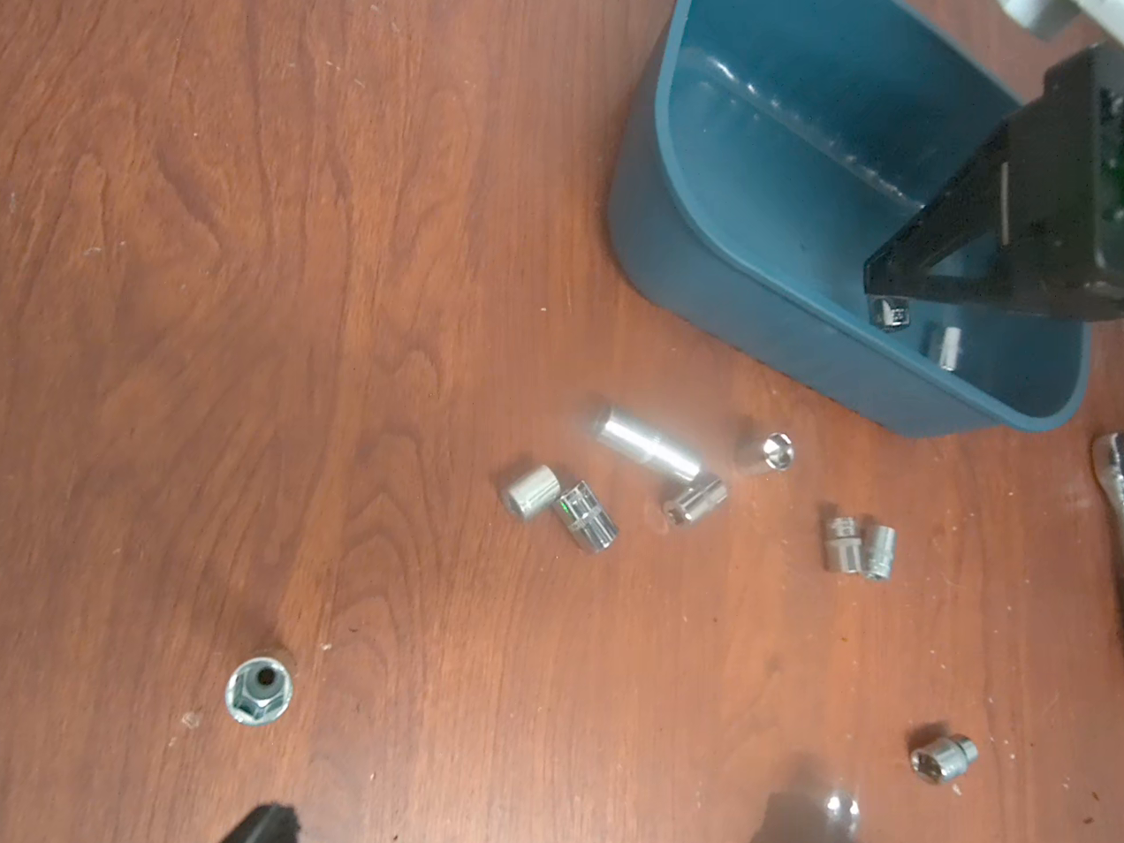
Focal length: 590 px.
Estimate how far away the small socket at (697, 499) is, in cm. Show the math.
Real span ≈ 2.8 cm
Endpoints: (671, 519), (722, 482)
Span in pixels = √((722 - 671)² + (519 - 482)²) = 63 px
Depth = focal length · real span / span in pixels = 590 · 2.8 / 63 = 26.2 cm
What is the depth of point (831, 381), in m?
0.283
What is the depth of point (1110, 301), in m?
0.203
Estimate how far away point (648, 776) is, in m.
0.248
